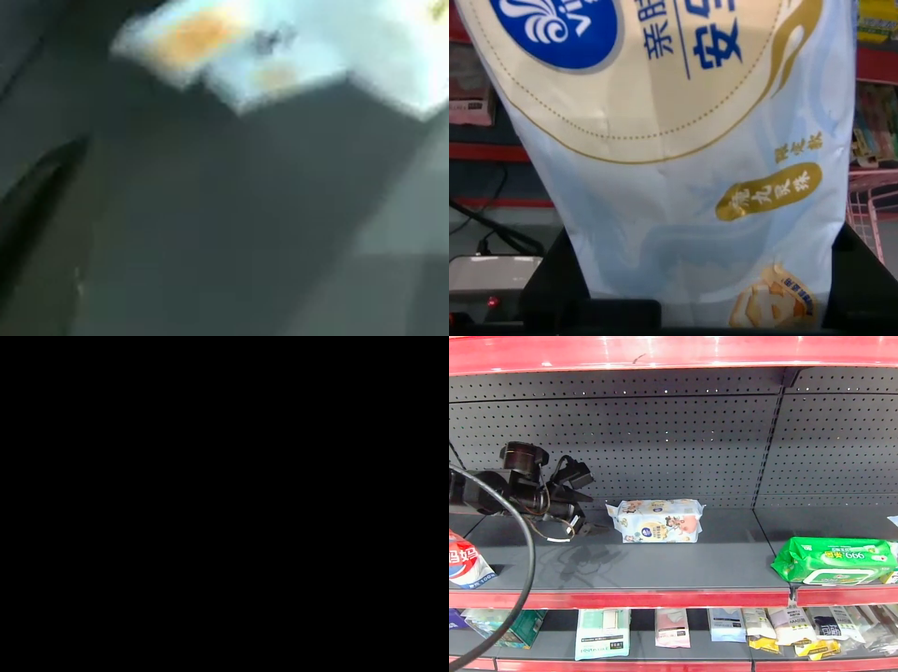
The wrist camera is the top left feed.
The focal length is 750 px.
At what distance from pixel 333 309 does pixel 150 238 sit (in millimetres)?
78

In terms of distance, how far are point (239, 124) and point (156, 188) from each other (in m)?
0.04

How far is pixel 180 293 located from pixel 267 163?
2.30 inches

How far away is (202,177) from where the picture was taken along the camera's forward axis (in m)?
0.29

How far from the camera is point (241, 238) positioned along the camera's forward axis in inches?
10.95

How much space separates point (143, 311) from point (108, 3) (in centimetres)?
12.5

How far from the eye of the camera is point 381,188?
0.852 ft

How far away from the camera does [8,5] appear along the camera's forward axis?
306 mm

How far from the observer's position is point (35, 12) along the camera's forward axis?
0.31 m

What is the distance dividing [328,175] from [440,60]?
0.07 m

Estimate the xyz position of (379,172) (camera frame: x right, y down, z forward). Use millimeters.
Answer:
(55, 2, 262)

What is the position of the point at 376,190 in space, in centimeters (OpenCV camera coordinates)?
(5.4, 0.8, 26.0)

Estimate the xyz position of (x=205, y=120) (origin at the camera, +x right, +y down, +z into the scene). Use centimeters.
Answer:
(-0.6, -1.8, 29.5)

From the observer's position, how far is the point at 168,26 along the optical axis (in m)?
0.20

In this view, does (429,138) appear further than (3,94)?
No

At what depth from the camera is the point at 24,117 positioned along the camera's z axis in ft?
1.06

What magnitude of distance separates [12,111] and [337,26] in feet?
0.56

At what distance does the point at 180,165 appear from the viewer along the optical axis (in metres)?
0.29

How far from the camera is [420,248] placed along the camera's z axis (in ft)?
0.82
